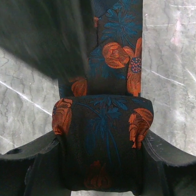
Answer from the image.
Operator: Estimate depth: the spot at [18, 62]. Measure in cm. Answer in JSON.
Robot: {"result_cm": 16.8}
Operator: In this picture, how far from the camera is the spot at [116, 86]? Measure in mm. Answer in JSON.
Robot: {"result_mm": 149}
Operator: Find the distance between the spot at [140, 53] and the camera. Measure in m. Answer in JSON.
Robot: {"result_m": 0.153}
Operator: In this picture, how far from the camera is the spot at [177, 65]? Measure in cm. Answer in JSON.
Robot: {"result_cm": 15.4}
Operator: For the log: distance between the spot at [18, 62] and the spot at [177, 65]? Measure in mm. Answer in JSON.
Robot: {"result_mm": 143}
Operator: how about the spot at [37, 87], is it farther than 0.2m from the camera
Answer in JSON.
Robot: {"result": false}
